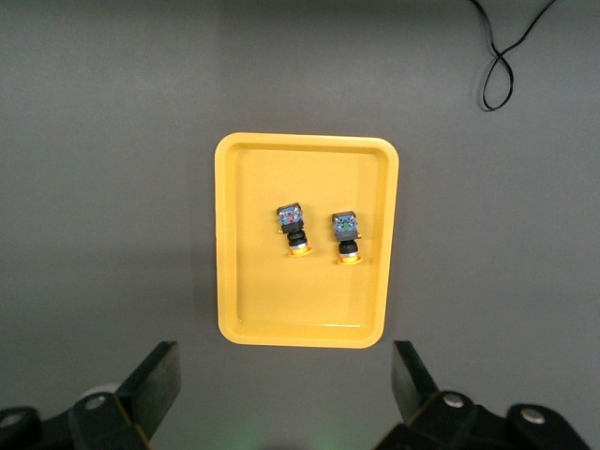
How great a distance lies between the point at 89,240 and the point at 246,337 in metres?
0.299

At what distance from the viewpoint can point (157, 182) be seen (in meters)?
0.560

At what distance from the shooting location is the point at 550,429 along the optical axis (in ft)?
0.294

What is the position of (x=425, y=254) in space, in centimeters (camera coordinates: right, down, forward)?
(19.5, 4.5, 57.7)

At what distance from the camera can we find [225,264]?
561mm

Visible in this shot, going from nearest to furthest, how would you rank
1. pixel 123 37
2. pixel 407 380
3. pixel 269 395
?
pixel 407 380 → pixel 123 37 → pixel 269 395

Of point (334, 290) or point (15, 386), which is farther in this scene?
point (15, 386)

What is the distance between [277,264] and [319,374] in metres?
0.213

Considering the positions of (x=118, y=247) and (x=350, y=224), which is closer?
(x=350, y=224)

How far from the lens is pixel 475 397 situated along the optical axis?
63.5cm

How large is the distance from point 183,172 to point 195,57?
0.166m

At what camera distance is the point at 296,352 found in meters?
0.621

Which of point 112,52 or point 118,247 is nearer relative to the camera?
point 112,52

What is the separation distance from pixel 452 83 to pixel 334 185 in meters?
0.223

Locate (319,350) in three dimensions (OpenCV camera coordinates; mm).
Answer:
(28, 211, 619)

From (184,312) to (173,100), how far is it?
339 millimetres

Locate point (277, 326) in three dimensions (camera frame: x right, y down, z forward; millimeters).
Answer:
(-43, 167, 606)

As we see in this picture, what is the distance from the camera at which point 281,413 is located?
650 mm

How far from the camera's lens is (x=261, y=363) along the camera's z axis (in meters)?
0.627

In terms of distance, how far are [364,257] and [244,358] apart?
0.272 metres

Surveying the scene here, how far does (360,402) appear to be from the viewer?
0.641 metres

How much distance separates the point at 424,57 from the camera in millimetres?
512

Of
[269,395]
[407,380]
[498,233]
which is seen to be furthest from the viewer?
[269,395]
